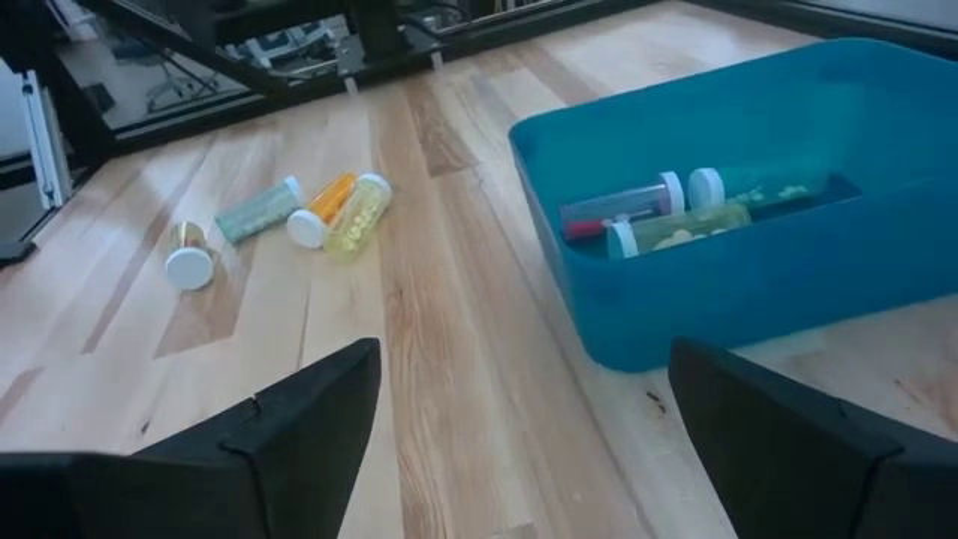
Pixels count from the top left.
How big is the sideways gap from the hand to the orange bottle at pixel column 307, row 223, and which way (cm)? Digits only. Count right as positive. -12.1
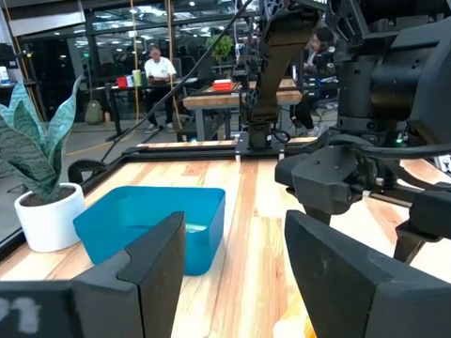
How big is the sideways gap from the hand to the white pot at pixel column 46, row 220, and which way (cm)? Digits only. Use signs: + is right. -24.8
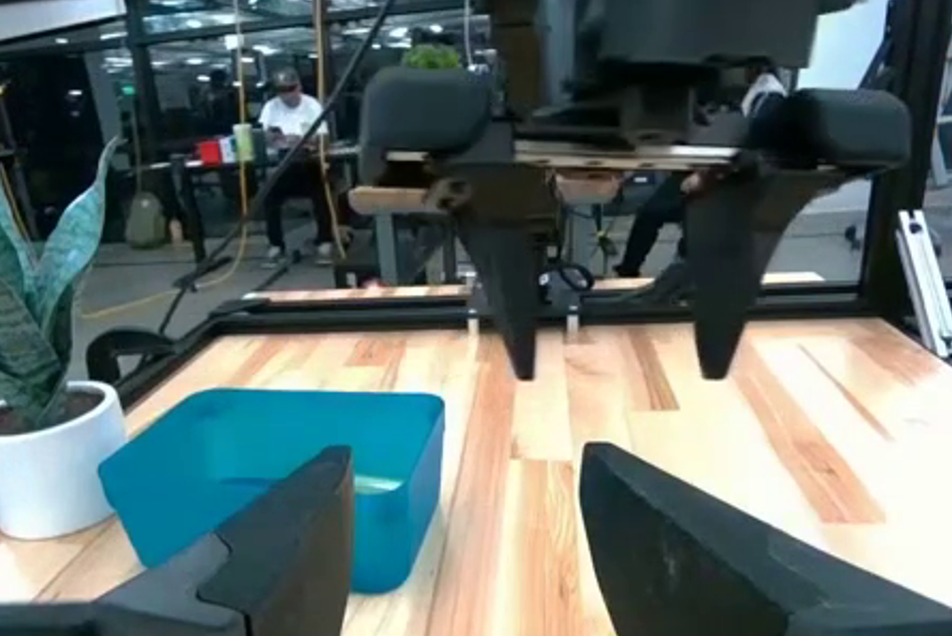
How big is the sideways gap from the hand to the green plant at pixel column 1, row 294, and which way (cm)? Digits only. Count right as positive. -24.4
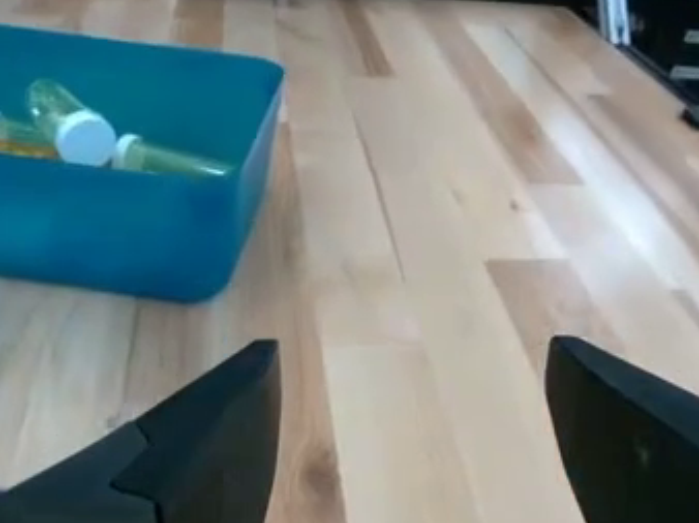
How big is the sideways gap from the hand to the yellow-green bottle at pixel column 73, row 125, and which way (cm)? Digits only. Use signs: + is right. -14.1
